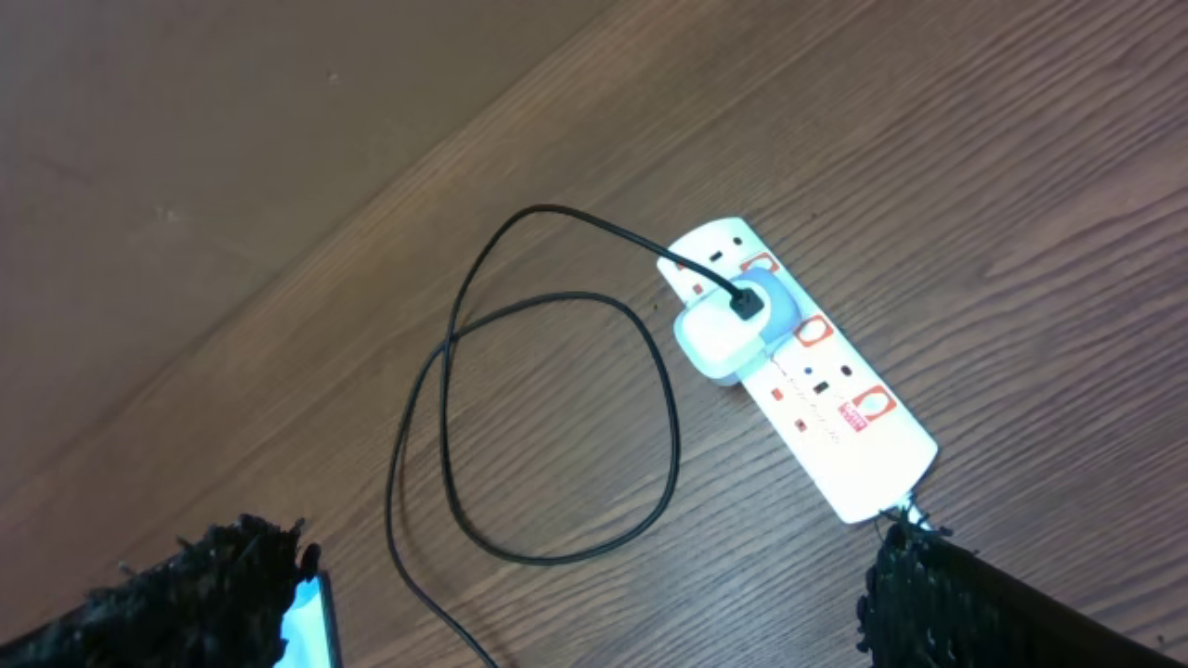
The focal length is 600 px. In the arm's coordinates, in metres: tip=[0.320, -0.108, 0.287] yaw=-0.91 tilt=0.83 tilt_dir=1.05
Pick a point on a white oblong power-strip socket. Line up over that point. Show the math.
White oblong power-strip socket: pixel (851, 433)
Where the gripper would land: (780, 538)
Error right in the image ≈ 0.045 m
Error up in the image ≈ 0.056 m
Image right, in the arm's axes = (cos(yaw), sin(yaw)) = (cos(-0.91), sin(-0.91)) = (0.614, -0.790)
Image up, in the arm's axes = (-sin(yaw), cos(yaw)) = (0.790, 0.614)
Move = error right × image right + error up × image up = 0.045 × (0.614, -0.790) + 0.056 × (0.790, 0.614) = (0.072, -0.001) m
Goal = tip + move = (0.320, -0.108) + (0.072, -0.001) = (0.392, -0.109) m
Length of the move = √(0.072² + (-0.001)²) = 0.072 m
Lined up to begin with (within 0.02 m)? 0.072 ≥ 0.02, so no
